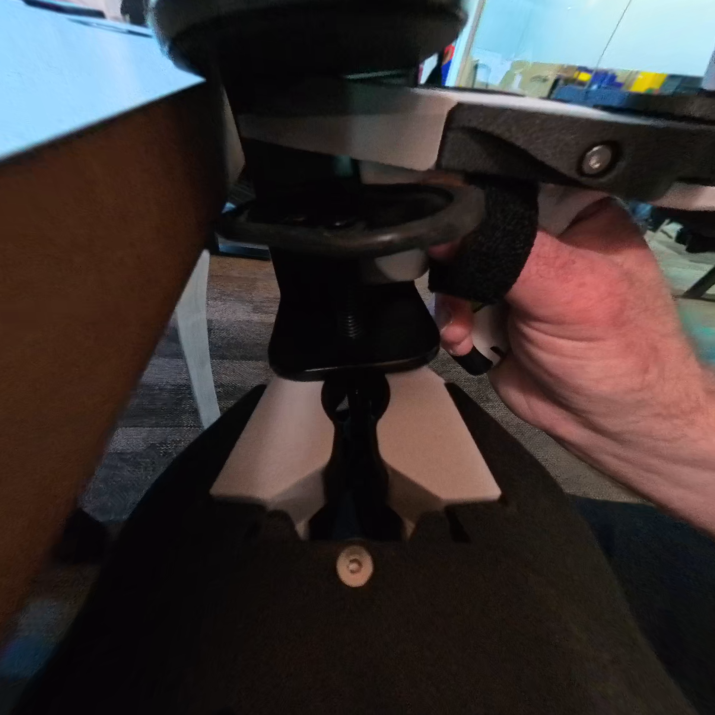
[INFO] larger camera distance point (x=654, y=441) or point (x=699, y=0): point (x=699, y=0)
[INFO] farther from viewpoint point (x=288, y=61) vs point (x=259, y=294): point (x=259, y=294)
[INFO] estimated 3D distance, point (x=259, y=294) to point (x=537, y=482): 1309 mm
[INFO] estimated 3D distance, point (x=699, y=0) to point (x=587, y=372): 2583 mm
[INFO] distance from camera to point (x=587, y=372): 108 mm
